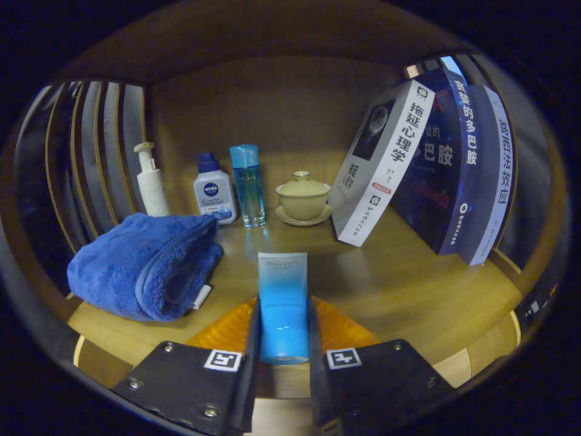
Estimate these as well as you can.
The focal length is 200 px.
(1) How far from the camera would you say the point at (341, 111) is? A rough figure will do.
Solution: Around 31 cm.
(2) How far back from the point at (275, 236) is the point at (175, 191) along the optical axis? A rough figure will do.
Solution: About 8 cm.
(3) Distance of the point at (152, 198) from the lens? A rough figure will do.
Solution: It's about 26 cm away.
(4) Give me the range from the camera to the point at (205, 233). A rough figure will do.
Solution: It's roughly 21 cm from the lens.
(5) Guess how far the point at (206, 208) is from the lens. A rough figure will do.
Solution: About 31 cm.
(6) depth of the point at (418, 174)
A rough figure will do.
Solution: Roughly 23 cm from the viewpoint.
